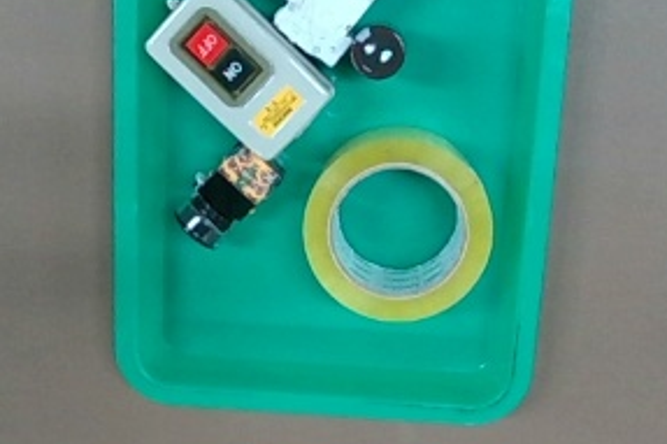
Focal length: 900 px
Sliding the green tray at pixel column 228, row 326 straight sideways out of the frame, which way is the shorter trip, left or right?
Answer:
left
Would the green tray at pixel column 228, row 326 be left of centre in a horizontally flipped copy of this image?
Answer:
no
